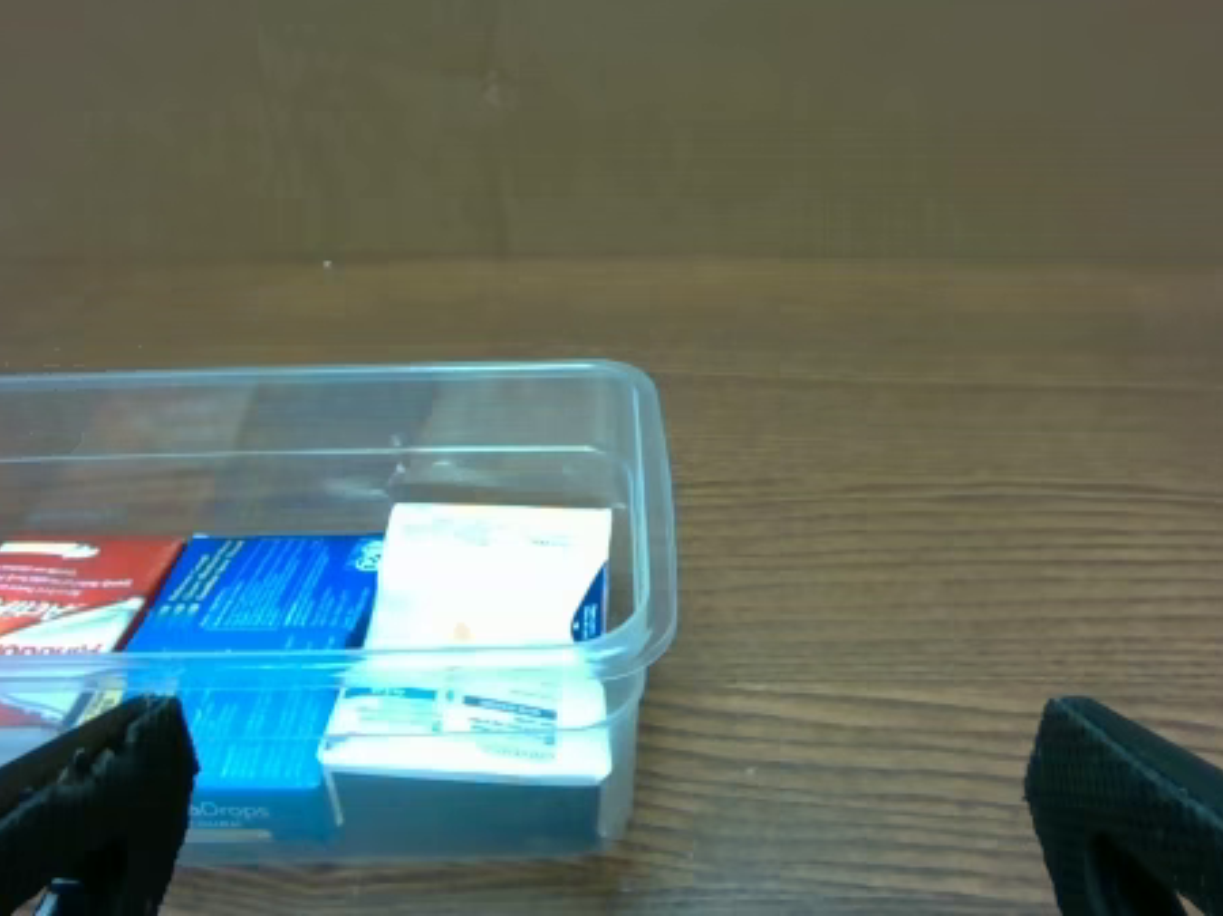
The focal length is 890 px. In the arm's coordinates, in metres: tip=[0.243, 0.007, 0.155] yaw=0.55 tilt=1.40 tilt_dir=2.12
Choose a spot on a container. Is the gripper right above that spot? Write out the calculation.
Container: at (254, 452)
Spot straight below the gripper: below the image
Offset right in the image ~ -0.131 m
Offset up in the image ~ 0.203 m
Image right, in the arm's axes = (cos(yaw), sin(yaw)) = (cos(0.55), sin(0.55)) = (0.853, 0.523)
Image up, in the arm's axes = (-sin(yaw), cos(yaw)) = (-0.523, 0.853)
Move = offset right * image right + offset up * image up = -0.131 * (0.853, 0.523) + 0.203 * (-0.523, 0.853) = (-0.218, 0.105) m
New position = tip + move = (0.243, 0.007) + (-0.218, 0.105) = (0.025, 0.112) m
Distance to move = sqrt((-0.218)**2 + 0.105**2) = 0.242 m
Lined up (within 0.02 m)? 0.242 >= 0.02, so no
